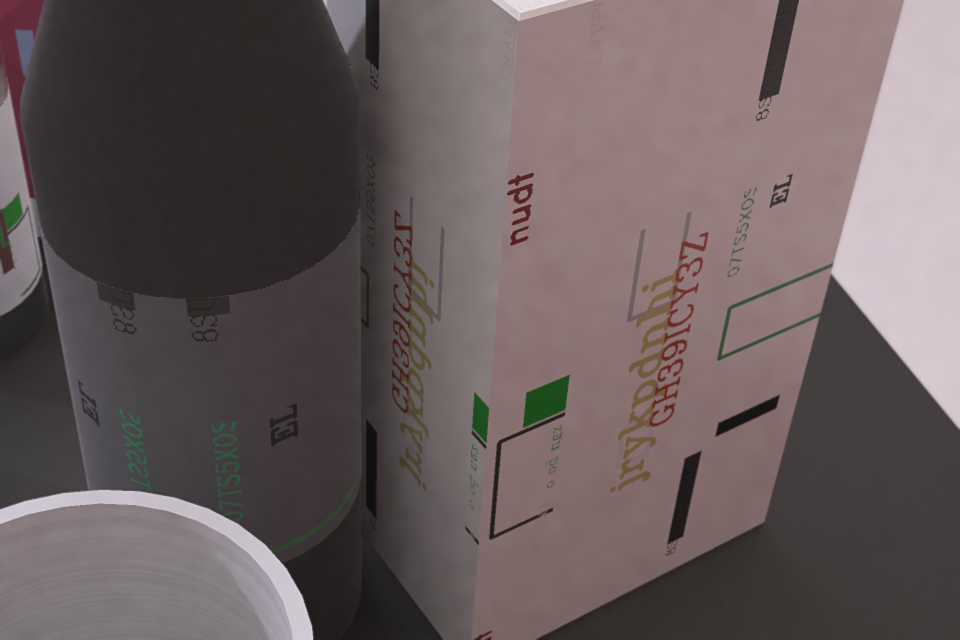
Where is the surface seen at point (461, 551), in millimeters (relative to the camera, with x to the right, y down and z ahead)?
(-4, 50, 309)

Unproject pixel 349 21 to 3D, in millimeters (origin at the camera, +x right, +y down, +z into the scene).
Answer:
(-25, -57, 271)

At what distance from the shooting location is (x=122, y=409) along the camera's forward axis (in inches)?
10.64

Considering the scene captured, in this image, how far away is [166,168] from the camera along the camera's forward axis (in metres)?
0.23

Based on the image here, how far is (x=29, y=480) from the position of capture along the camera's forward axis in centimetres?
36.8

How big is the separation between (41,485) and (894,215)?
1897 mm

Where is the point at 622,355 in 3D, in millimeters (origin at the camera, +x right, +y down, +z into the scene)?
(29, 7, 289)

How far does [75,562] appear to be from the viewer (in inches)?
9.43

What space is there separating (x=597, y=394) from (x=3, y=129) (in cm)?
17.9

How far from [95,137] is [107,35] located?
17 mm

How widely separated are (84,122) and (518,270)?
0.08 meters

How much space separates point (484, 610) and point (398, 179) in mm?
102

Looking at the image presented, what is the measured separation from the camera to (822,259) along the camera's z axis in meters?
0.31

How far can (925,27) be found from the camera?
255.9 cm

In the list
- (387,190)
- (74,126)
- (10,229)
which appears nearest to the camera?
(74,126)

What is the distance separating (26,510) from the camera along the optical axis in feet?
0.75

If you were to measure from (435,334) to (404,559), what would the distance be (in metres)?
0.08

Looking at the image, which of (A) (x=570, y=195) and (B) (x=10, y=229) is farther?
(B) (x=10, y=229)

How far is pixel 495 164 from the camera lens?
0.24 m

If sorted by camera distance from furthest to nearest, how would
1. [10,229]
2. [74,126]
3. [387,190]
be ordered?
1. [10,229]
2. [387,190]
3. [74,126]

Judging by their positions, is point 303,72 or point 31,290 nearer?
point 303,72

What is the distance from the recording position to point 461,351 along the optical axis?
0.906 feet

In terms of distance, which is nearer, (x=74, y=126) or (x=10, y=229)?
(x=74, y=126)
